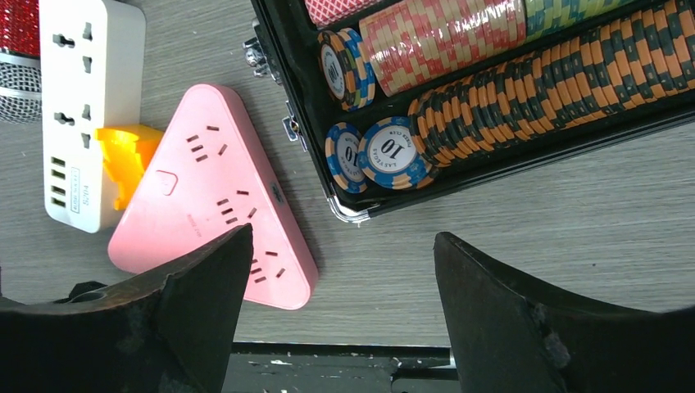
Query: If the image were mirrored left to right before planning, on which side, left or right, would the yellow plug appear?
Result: Right.
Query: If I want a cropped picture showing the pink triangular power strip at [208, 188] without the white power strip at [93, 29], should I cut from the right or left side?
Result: Left.
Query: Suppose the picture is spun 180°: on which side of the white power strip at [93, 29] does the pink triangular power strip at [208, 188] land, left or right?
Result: Left.
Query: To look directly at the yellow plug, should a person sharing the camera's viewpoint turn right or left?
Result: Left.
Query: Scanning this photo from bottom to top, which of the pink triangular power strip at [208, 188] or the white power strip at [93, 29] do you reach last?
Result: The white power strip.
